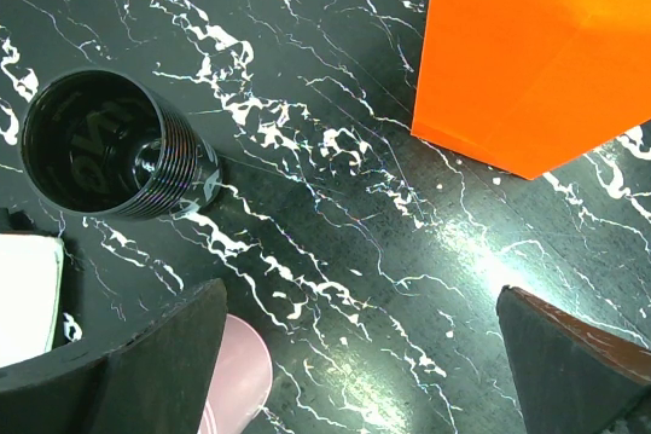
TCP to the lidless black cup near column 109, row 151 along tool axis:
18.6 cm
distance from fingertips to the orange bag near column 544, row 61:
12.5 cm
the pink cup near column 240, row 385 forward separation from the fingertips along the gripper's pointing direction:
5.3 cm
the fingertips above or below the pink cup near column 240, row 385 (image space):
Above
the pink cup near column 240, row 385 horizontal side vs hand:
Left
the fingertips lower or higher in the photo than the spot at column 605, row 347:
Higher
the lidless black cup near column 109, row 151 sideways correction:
Left 19.1 cm
